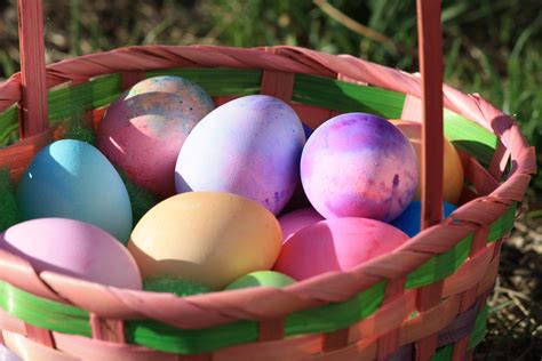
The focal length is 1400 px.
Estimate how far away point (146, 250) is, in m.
0.487
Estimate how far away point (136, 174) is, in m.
0.576
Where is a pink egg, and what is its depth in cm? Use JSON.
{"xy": [336, 246], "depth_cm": 48.9}
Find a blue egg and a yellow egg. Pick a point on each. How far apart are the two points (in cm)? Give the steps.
Blue egg: at (76, 189), depth ≈ 52.2 cm
Yellow egg: at (206, 238), depth ≈ 48.0 cm
Difference across the image ≈ 5.3 cm
Depth difference = 52.2 − 48.0 = 4.2 cm
Distance = √(difference across the image² + depth difference²) = √(5.3² + 4.2²) = 6.8 cm
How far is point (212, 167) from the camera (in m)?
0.540
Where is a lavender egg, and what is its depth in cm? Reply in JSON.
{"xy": [245, 152], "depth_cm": 53.8}
